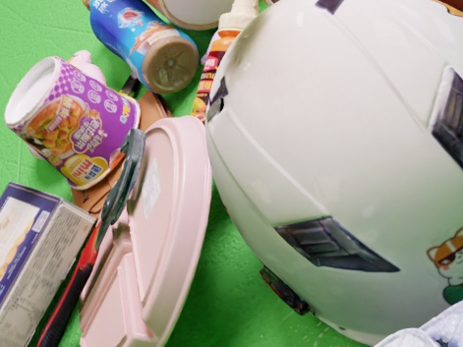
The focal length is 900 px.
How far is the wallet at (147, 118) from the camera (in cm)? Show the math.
Edges: (161, 98), (80, 207)
Physical size ~ 13.5 cm
Size in the image = sqrt((161 - 80)**2 + (207 - 98)**2) = 136 px
Distance = focal length * physical size / size in the image = 900 * 13.5 / 136 = 89.3 cm
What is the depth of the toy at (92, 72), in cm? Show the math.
Edges: (100, 68), (29, 148)
Physical size ~ 12.1 cm
Size in the image = sqrt((100 - 29)**2 + (148 - 68)**2) = 107 px
Distance = focal length * physical size / size in the image = 900 * 12.1 / 107 = 101.8 cm
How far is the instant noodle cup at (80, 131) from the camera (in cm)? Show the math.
Edges: (13, 89), (124, 154)
Physical size ~ 12.6 cm
Size in the image = sqrt((124 - 13)**2 + (154 - 89)**2) = 129 px
Distance = focal length * physical size / size in the image = 900 * 12.6 / 129 = 87.9 cm
